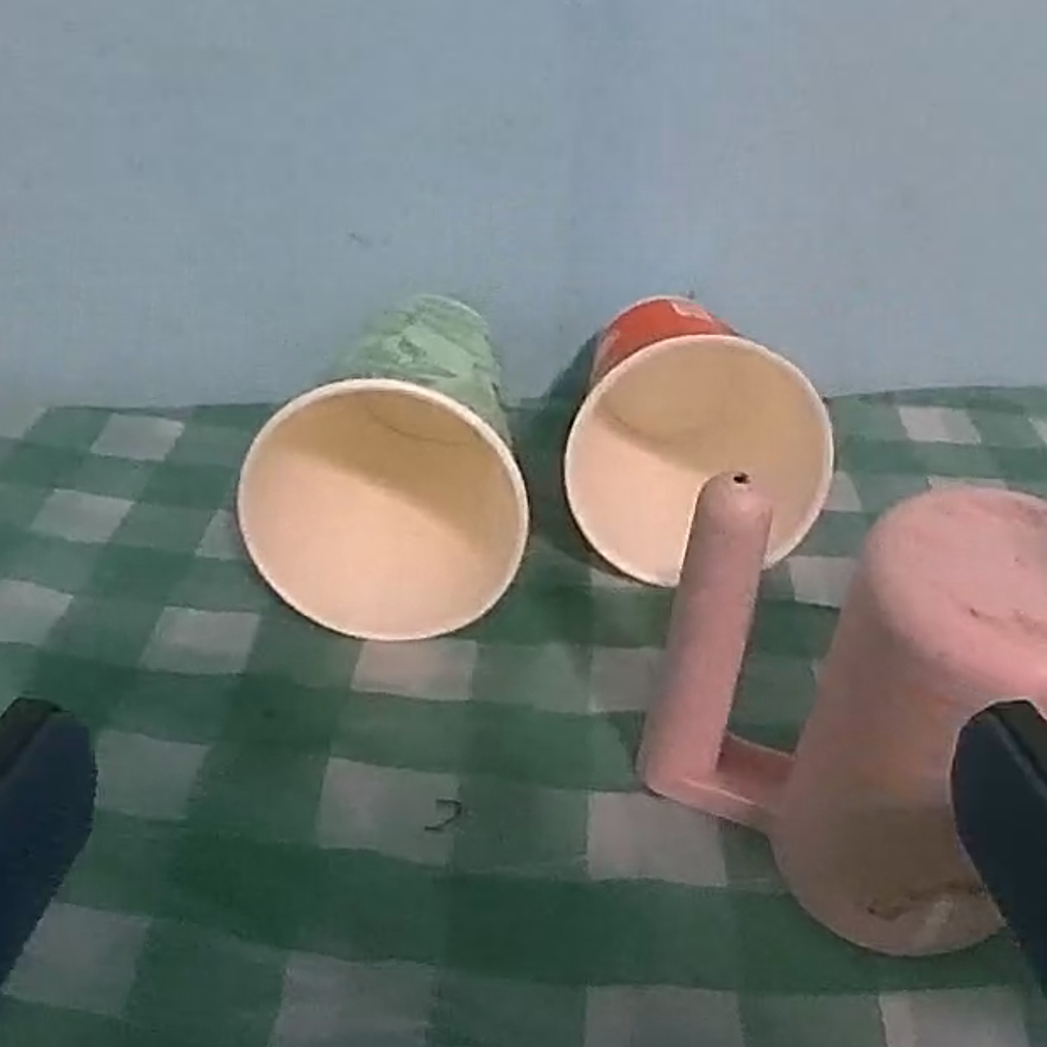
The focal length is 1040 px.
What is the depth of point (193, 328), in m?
0.438
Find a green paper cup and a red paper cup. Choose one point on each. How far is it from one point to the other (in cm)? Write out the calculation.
Green paper cup: at (378, 503), depth ≈ 35.0 cm
Red paper cup: at (689, 403), depth ≈ 34.8 cm
Offset in the image plane ≈ 11.0 cm
Depth offset = 35.0 - 34.8 = 0.2 cm
Distance = sqrt(offset in the image plane^2 + depth offset^2) = sqrt(11.0^2 + 0.2^2) = 11.0 cm
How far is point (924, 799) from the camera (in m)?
0.192
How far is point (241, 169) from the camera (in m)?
0.407
